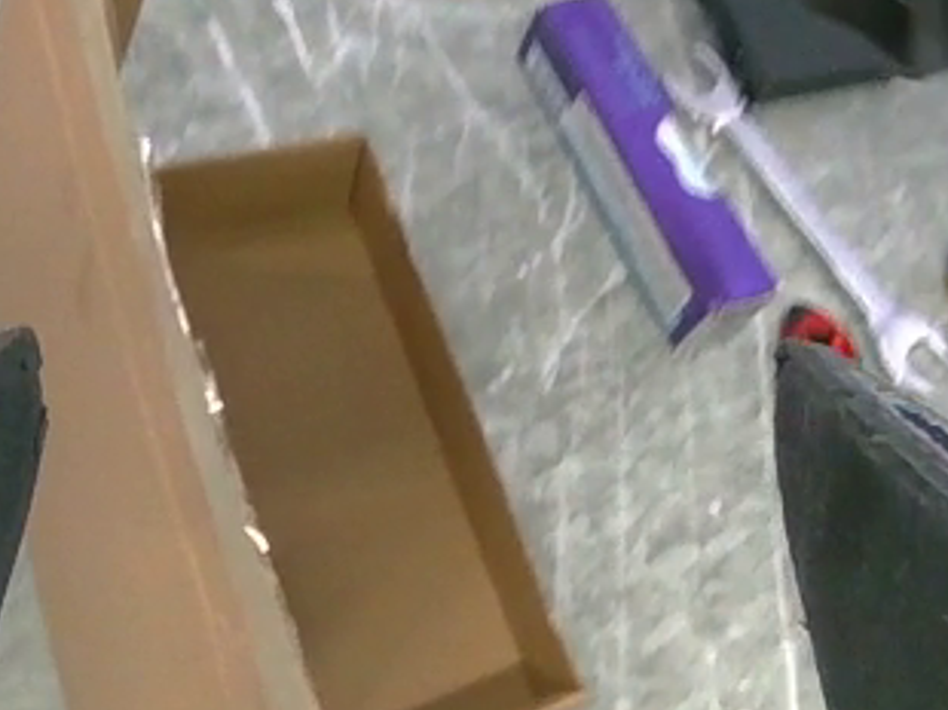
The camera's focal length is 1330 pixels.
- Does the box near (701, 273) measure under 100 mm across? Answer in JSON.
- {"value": true}
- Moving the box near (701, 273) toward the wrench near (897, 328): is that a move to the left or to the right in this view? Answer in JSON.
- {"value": "right"}
